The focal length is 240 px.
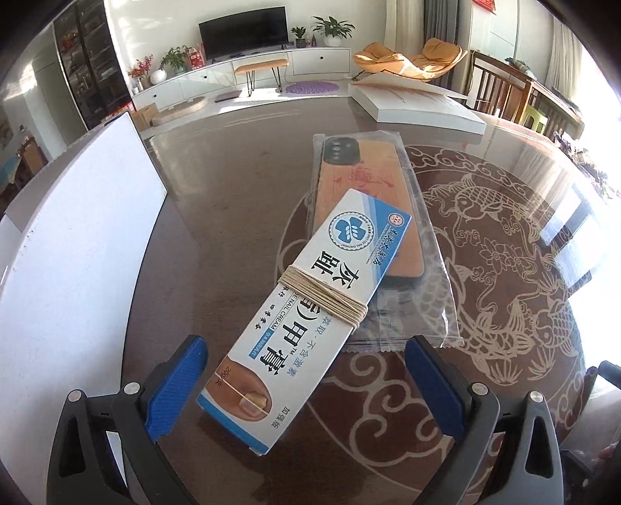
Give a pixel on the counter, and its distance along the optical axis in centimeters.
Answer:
[233,187], 21.2 centimeters

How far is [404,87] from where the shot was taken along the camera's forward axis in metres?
0.304

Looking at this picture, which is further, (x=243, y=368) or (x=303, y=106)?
(x=303, y=106)

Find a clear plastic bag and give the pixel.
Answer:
(373,187)

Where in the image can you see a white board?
(78, 241)

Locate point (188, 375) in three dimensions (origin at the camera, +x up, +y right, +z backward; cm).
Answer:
(-4.5, -5.0, -8.8)

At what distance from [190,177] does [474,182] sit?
1.022 feet

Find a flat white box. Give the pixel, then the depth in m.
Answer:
(419, 107), 0.259 m

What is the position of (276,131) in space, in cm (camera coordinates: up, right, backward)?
(18.0, -3.5, -27.1)

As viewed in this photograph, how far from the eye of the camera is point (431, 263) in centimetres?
14.0

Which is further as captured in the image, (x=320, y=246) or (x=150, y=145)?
(x=150, y=145)

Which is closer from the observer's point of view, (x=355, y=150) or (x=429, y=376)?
(x=429, y=376)

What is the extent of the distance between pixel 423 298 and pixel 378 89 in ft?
1.181

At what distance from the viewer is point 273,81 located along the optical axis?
187.1cm

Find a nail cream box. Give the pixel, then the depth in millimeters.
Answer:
[307, 311], 109 millimeters

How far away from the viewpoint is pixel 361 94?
0.297 metres

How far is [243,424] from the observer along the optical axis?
8.6cm

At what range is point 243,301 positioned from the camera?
0.490 ft

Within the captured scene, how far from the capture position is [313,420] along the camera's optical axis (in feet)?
0.356

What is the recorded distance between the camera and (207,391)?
0.305 feet

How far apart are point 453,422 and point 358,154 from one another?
8.48 inches

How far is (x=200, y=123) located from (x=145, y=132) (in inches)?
91.26
